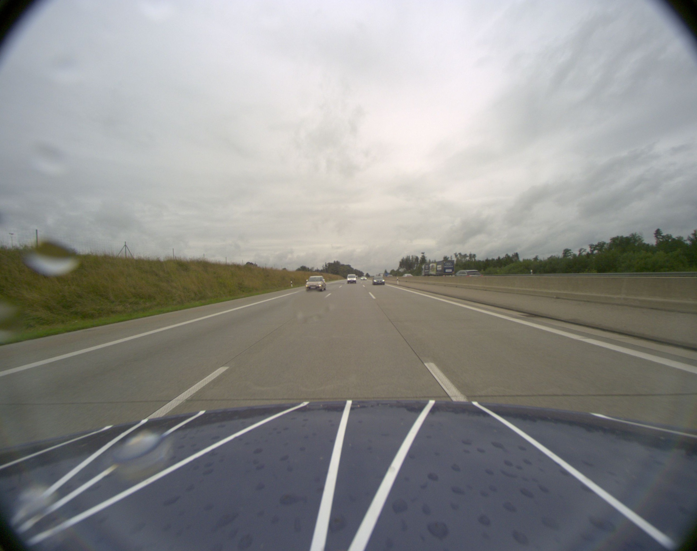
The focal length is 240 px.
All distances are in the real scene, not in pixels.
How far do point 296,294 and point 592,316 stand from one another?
1997 cm

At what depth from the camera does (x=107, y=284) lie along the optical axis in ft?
47.0

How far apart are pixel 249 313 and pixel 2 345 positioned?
6.75 metres

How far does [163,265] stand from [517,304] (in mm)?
25762

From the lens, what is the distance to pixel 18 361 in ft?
17.7

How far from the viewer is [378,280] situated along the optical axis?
4208cm

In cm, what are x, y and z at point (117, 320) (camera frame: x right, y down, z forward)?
(-963, 176, 1013)

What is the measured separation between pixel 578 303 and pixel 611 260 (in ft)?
191

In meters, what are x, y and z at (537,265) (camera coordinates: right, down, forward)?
(48.54, -3.26, 63.47)

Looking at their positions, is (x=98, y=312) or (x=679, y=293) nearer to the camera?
(x=679, y=293)

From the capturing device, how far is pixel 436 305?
1230 cm

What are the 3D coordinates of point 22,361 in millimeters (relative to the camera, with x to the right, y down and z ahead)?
(-7314, 1856, 5477)

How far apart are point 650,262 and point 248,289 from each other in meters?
61.4

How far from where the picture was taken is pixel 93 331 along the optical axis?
27.9 feet

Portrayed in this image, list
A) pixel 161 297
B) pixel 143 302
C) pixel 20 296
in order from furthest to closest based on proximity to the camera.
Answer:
pixel 161 297 → pixel 143 302 → pixel 20 296

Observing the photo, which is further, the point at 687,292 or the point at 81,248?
the point at 81,248

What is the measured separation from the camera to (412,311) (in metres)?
10.7

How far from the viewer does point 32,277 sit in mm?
11656

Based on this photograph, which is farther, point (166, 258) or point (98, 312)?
point (166, 258)

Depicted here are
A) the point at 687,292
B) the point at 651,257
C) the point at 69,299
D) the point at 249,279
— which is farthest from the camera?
the point at 651,257

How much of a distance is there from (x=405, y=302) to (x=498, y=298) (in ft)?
15.8

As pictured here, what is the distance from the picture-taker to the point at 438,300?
1478 cm

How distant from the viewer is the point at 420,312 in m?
10.5
